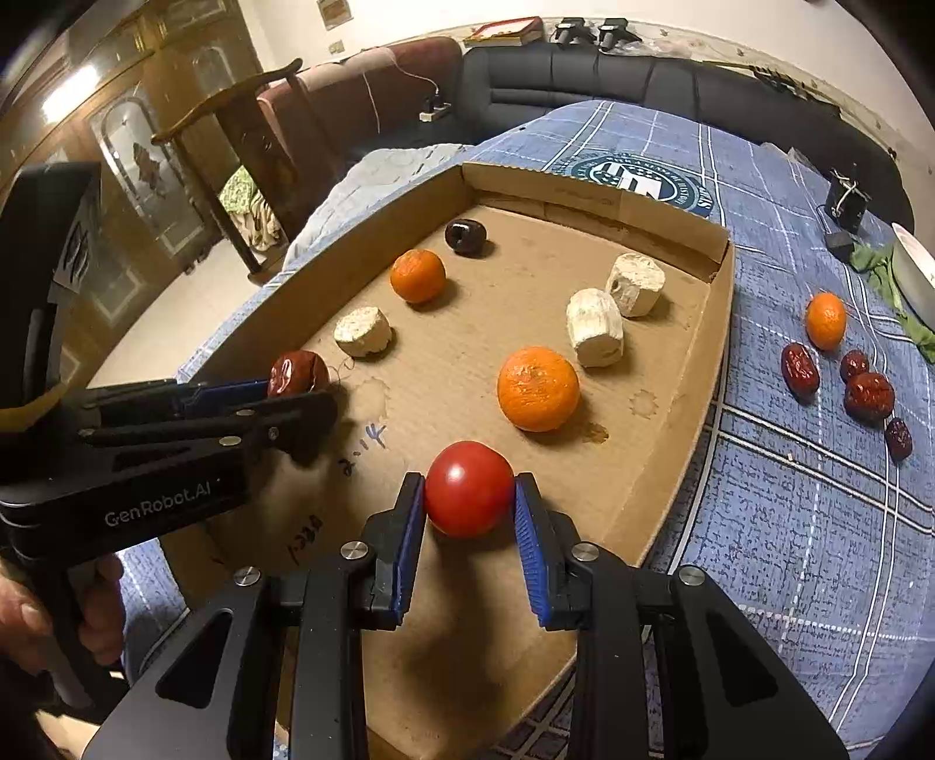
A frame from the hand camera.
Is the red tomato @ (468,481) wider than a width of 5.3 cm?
no

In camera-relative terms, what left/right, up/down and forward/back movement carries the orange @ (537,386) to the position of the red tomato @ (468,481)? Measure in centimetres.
left: 2.4, down: 2.9, back: 1.8

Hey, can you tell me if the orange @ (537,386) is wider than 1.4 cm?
yes

